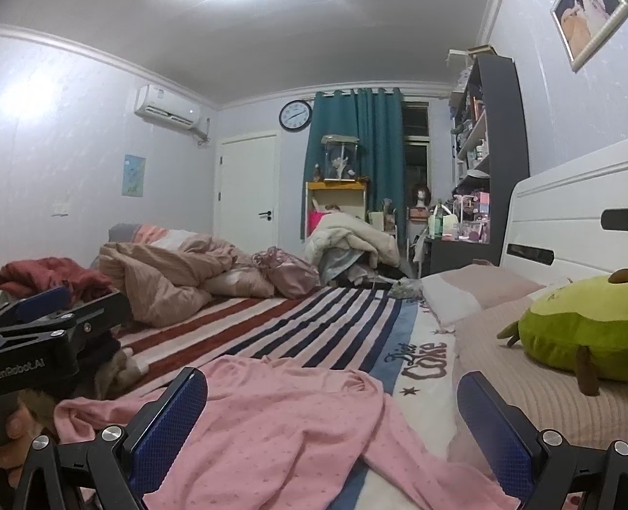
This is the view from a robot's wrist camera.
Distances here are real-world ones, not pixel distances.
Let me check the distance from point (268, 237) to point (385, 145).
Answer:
1.74 metres
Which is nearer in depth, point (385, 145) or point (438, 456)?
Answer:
point (438, 456)
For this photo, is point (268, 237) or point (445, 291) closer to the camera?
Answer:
point (445, 291)
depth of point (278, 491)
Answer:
0.27 metres
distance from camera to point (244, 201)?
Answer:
3.68 metres
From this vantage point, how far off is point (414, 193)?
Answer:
3.09 metres
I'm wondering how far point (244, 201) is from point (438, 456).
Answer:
3.66 metres
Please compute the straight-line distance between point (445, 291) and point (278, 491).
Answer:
1.02 metres
